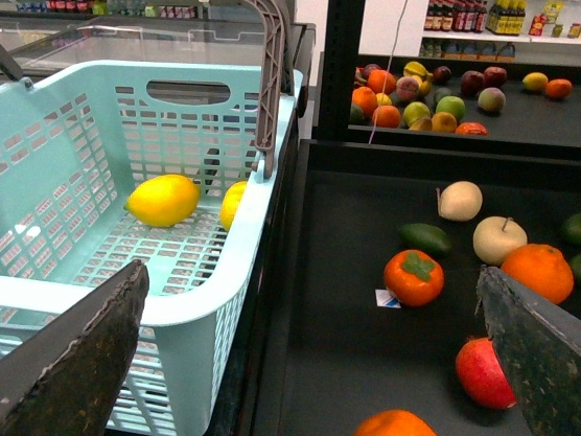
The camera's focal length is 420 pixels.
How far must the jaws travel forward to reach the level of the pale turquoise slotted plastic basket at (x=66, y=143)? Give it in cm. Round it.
35 cm
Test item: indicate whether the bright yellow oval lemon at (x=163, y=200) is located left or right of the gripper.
left
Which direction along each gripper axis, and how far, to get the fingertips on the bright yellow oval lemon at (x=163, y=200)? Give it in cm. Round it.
left: 14 cm, then down: 19 cm, then forward: 35 cm
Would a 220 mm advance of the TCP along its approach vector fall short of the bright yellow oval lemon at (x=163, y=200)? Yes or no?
yes
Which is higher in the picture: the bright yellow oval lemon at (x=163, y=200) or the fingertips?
the bright yellow oval lemon at (x=163, y=200)
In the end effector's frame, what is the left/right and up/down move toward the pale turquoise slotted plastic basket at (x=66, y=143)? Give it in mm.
left: 243 mm, then down: 119 mm
